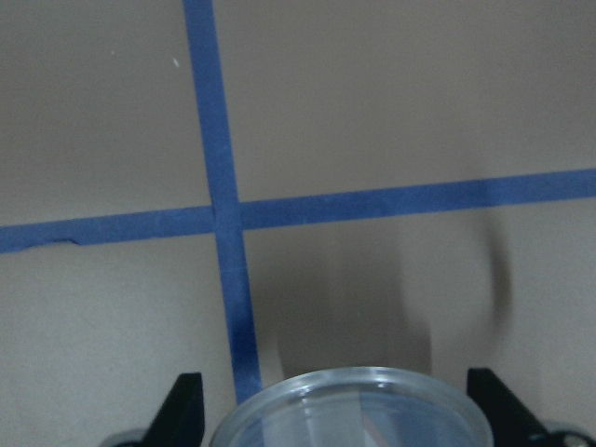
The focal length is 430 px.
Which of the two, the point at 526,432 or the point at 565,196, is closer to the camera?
the point at 526,432

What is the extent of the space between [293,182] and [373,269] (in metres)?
0.043

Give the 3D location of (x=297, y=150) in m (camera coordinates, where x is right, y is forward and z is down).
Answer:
(-0.001, 0.153, -0.026)

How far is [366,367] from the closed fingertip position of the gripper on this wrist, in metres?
0.014

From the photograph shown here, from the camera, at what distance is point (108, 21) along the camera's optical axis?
0.150 meters

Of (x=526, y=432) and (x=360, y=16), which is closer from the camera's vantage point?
(x=526, y=432)

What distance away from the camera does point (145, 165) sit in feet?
0.510

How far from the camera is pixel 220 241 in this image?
15.7 cm

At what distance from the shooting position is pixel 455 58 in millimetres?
148

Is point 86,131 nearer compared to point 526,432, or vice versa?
point 526,432

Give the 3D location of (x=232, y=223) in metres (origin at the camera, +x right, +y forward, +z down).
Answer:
(-0.024, 0.157, -0.001)

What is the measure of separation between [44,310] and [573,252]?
7.70 inches

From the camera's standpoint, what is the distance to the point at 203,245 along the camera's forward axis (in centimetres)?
15.8

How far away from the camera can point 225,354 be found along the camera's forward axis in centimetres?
16.2

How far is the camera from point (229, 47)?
0.150m

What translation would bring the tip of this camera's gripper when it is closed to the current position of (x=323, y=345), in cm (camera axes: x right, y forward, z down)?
(-0.3, 0.0, -1.3)

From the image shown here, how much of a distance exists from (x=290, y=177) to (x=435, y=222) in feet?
0.178

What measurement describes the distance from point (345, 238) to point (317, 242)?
0.010m

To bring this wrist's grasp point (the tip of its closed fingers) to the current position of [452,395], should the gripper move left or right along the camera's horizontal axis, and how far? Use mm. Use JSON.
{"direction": "right", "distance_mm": 41}

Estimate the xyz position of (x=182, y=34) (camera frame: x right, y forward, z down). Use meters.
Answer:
(-0.041, 0.150, -0.066)

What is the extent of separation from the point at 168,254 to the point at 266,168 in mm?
48

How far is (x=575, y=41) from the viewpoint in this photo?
0.146 metres

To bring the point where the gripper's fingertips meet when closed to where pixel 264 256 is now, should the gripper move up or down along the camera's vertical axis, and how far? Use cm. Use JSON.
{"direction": "up", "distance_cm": 4.6}

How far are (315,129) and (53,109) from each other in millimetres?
94

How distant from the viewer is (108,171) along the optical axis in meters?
0.156
